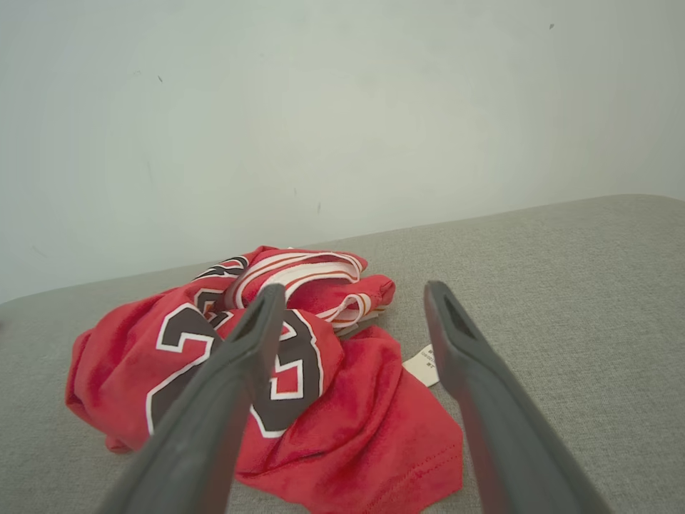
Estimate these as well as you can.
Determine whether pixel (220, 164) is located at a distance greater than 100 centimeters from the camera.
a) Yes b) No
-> b)
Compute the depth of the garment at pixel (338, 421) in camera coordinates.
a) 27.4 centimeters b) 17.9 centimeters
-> b)
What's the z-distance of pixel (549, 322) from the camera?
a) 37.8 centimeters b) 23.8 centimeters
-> b)
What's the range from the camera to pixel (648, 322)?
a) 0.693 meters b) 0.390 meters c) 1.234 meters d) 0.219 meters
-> d)
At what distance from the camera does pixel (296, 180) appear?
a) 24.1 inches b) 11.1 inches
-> a)
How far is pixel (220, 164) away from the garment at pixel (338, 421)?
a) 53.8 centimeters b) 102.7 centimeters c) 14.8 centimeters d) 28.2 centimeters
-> a)
